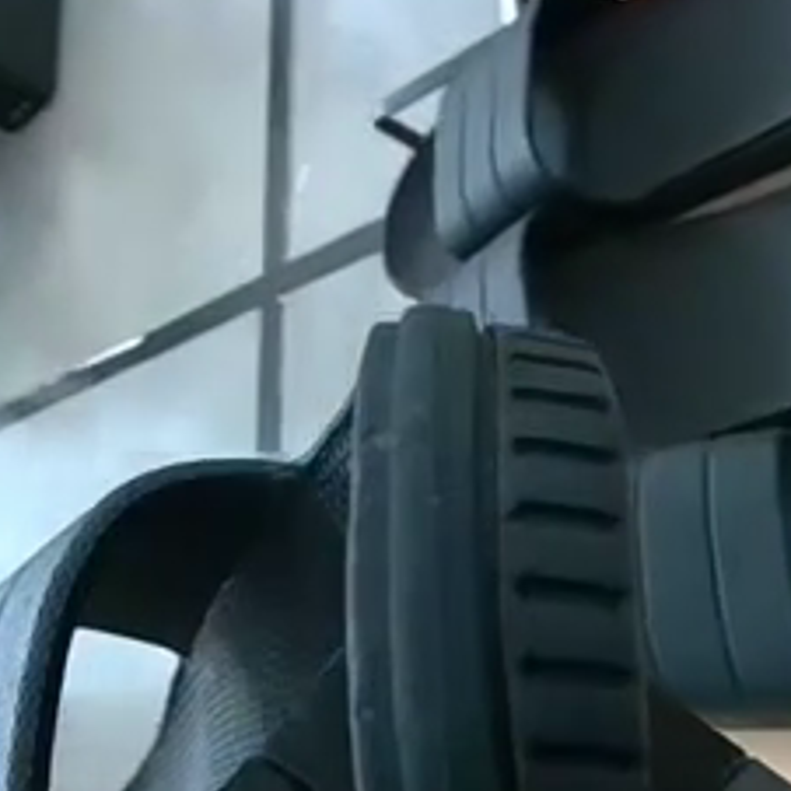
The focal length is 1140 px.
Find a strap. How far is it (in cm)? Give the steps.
Pixel: (495, 183)
Opposite edges: (480, 246), (535, 0)
Size in pixels = sqrt((535 - 480)^2 + (246 - 0)^2) = 252 px
Real size: about 9.5 cm
Depth = focal length * real size / size in pixels = 1140 * 9.5 / 252 = 43.0 cm
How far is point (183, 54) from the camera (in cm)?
292.7
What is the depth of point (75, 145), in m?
3.264
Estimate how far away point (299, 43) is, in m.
2.569
